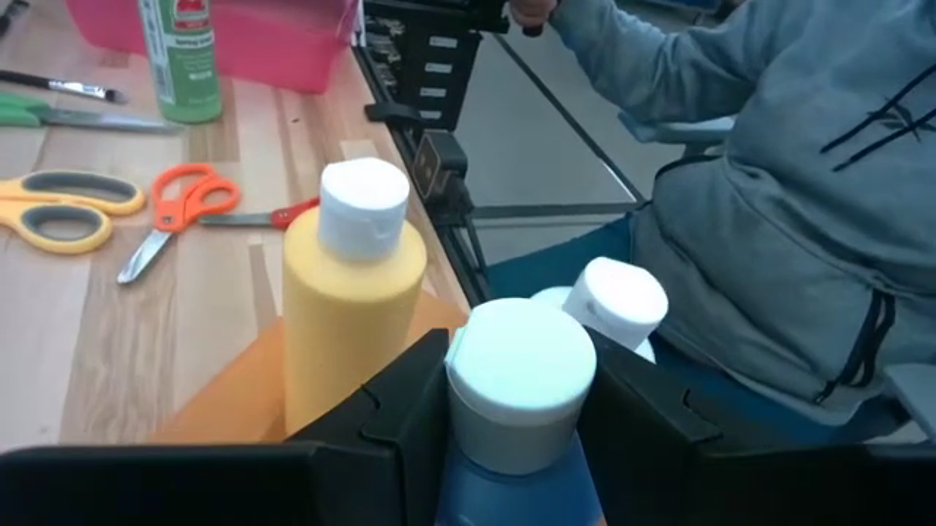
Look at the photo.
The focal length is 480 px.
- the white cap at column 366, row 184 width (real): 0.026 meters
